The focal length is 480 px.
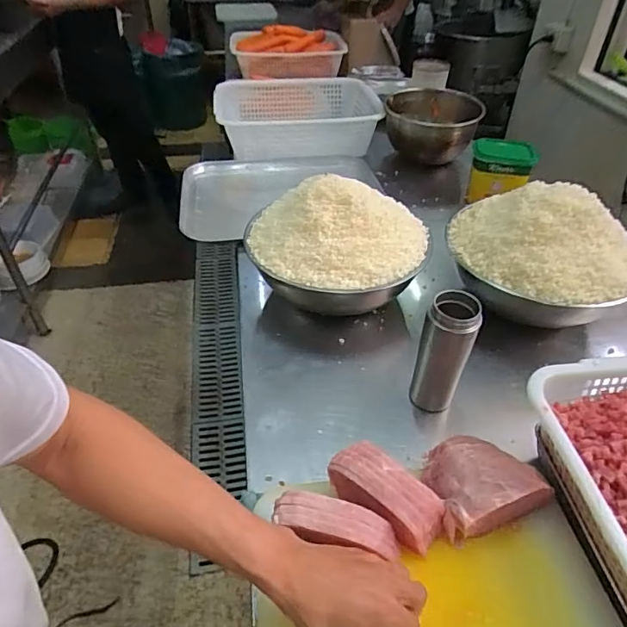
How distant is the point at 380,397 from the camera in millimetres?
696

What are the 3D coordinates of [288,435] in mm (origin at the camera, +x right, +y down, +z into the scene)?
(-34, 167, 661)

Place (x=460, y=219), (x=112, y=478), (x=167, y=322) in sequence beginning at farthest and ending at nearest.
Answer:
(x=167, y=322), (x=460, y=219), (x=112, y=478)

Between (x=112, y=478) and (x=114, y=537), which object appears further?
(x=114, y=537)

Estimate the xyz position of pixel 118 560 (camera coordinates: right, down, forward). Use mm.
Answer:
(-559, 707, 1385)

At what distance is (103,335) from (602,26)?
2.250 metres

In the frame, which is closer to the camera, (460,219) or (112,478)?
(112,478)

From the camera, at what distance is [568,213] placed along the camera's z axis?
2.358 feet

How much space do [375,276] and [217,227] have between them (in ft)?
1.452

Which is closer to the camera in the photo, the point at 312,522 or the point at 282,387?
the point at 312,522

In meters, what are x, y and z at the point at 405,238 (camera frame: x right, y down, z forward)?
(0.144, -0.119, 0.760)

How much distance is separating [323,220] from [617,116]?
1.377m

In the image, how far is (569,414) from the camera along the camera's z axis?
1.895ft

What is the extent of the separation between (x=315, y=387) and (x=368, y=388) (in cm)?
7.8

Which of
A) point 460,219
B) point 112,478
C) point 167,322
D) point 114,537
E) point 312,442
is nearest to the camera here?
point 112,478

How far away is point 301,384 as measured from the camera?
2.384 ft

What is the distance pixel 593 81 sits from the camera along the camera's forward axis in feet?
5.386

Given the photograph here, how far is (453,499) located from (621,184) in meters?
1.568

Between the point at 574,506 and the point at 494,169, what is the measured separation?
30.99 inches

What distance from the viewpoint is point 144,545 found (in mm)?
1425

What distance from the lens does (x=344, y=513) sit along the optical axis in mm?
481

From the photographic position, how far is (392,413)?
67.1cm

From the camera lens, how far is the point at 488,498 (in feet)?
1.654
